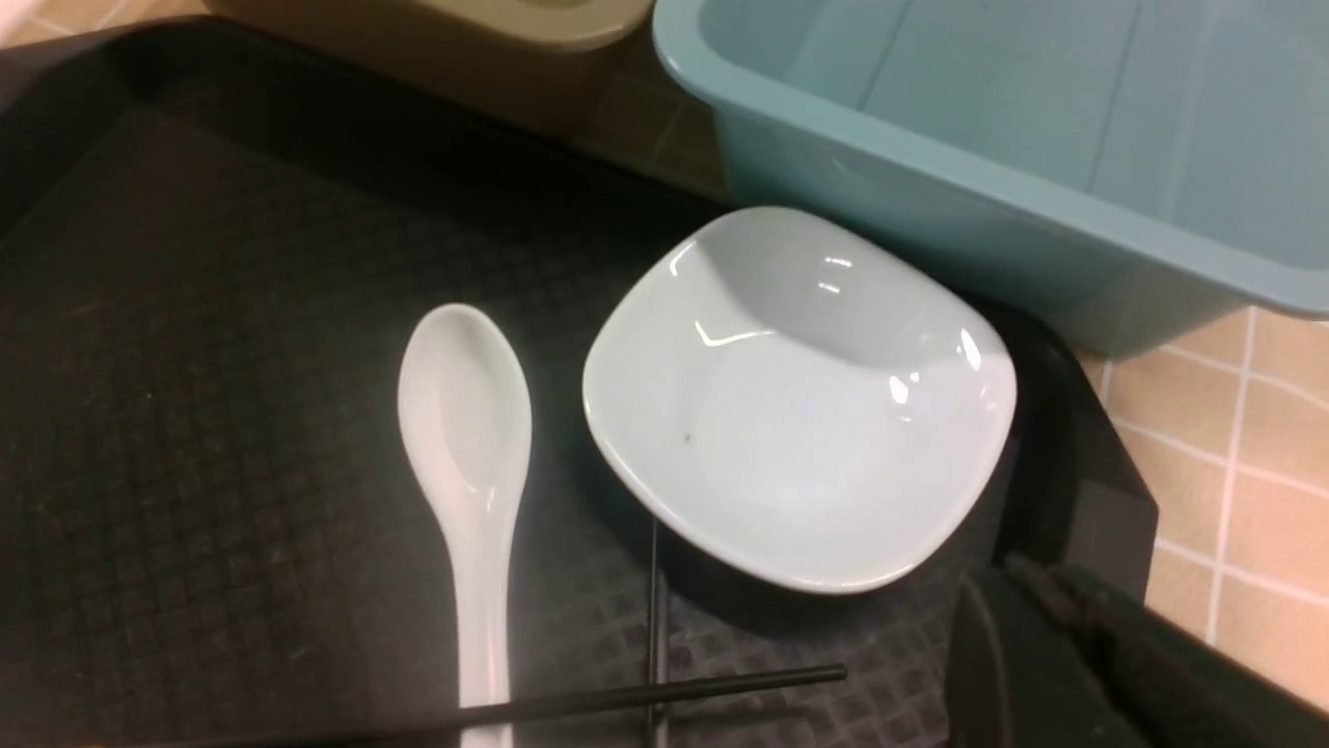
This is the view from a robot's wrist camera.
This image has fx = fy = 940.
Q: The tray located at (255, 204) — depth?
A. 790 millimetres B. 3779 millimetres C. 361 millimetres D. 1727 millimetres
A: C
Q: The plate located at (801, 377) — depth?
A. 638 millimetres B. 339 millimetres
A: B
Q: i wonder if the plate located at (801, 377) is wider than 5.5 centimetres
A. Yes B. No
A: A
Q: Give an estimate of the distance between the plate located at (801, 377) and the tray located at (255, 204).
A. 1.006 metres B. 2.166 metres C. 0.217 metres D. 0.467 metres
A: C
